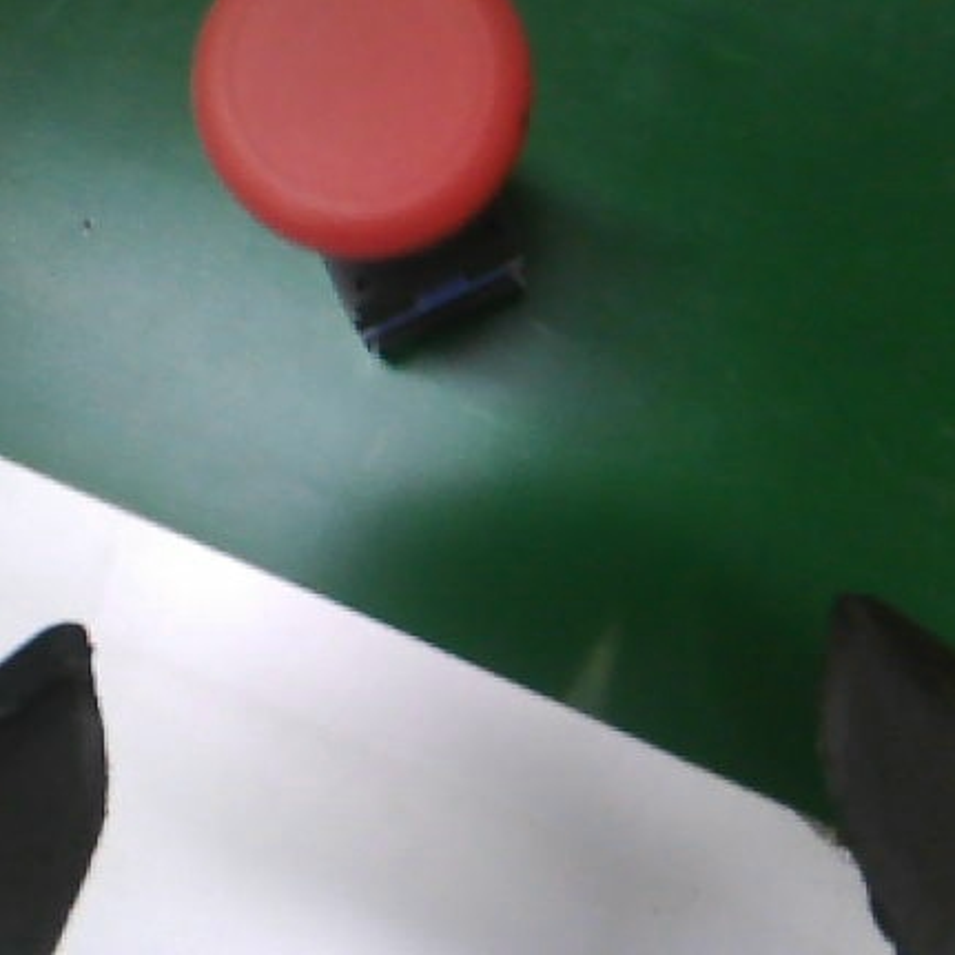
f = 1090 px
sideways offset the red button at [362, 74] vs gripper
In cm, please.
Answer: Estimate: 1.2 cm to the left.
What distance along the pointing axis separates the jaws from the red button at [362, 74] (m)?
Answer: Roughly 0.016 m.
